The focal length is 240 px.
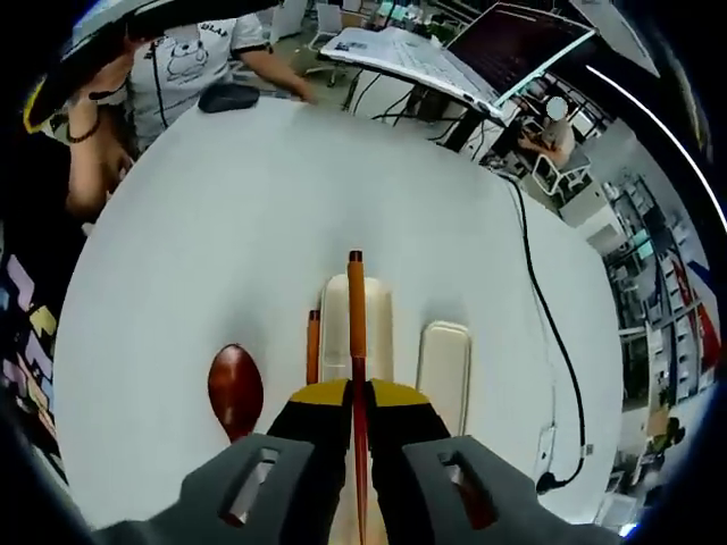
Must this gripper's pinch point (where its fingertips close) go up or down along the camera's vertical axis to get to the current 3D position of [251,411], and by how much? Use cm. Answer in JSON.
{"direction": "down", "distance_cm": 3.6}

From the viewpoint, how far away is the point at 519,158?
1575 millimetres

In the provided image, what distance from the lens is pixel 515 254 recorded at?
0.964 feet

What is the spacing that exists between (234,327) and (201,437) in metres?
0.092

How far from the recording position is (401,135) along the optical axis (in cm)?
32.9

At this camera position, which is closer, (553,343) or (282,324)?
(282,324)

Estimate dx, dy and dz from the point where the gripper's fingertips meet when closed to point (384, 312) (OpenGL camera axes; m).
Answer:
(0.007, 0.024, -0.054)

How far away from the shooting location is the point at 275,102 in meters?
0.286

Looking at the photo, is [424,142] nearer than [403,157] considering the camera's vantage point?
No

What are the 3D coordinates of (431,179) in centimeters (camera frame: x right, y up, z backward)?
(9.6, 12.5, -29.8)

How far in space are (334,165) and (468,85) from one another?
240 millimetres

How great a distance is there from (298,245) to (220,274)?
70mm

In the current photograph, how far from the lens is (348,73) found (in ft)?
6.572

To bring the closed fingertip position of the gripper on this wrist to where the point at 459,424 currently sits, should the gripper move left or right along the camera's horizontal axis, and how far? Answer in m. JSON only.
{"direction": "right", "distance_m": 0.077}

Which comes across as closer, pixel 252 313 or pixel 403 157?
pixel 252 313

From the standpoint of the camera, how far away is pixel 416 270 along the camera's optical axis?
22.6 cm

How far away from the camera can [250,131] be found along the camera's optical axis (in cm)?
24.5

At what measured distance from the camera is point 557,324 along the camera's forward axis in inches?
10.65

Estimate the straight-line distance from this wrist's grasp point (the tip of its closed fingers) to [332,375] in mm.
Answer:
51

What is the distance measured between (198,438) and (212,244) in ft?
0.517

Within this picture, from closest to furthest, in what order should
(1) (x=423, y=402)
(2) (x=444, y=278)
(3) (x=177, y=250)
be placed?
(1) (x=423, y=402)
(3) (x=177, y=250)
(2) (x=444, y=278)

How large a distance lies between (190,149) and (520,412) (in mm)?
496

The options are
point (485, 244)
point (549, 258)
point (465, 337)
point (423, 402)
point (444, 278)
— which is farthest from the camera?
point (549, 258)

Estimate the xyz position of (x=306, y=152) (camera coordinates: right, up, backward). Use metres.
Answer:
(-0.063, 0.140, -0.252)

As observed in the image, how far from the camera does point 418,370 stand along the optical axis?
0.183 metres

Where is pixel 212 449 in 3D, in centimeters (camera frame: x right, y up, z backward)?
(-10.5, -12.6, -11.2)

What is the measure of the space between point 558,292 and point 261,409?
17.30 inches
